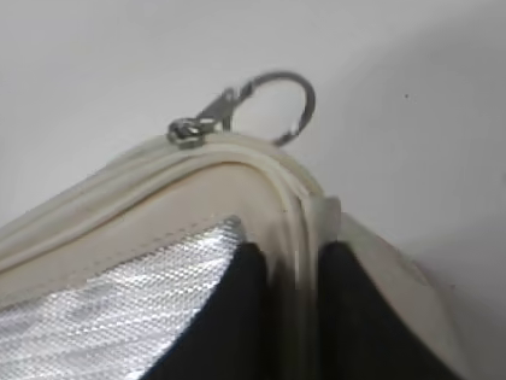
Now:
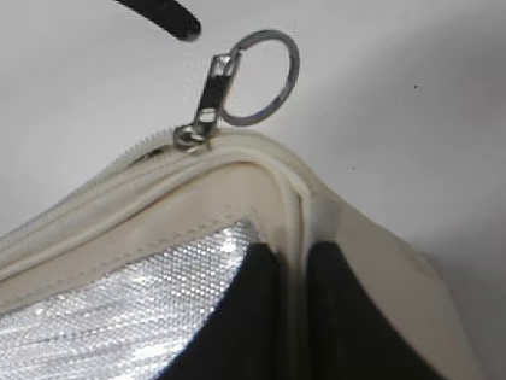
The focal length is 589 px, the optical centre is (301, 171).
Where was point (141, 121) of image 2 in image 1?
[133, 122]
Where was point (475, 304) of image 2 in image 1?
[458, 308]
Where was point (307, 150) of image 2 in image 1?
[297, 154]
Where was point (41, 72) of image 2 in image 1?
[33, 71]
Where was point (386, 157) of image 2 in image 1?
[374, 163]
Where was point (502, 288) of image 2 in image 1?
[485, 294]
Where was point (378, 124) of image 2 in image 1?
[367, 131]
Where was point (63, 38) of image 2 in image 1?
[55, 37]
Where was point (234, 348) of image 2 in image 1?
on the gripper
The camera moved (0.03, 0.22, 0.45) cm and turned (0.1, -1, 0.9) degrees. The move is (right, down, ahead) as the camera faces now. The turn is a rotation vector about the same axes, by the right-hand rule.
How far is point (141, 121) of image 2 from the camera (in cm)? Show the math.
In image 1: (133, 122)
Lens distortion: small
Without the rotation = (133, 122) rotated by (-0.1, 1, -0.9) degrees = (143, 126)
Disparity in y = 126 - 121 = 5 px, too small to triangulate
Estimated depth ~ 31.2 cm
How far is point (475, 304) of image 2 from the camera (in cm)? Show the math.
In image 1: (458, 308)
Lens distortion: small
Without the rotation = (458, 308) rotated by (-0.1, 1, -0.9) degrees = (471, 307)
Disparity in x = 471 - 475 = -4 px, too small to triangulate
Estimated depth ~ 20.2 cm
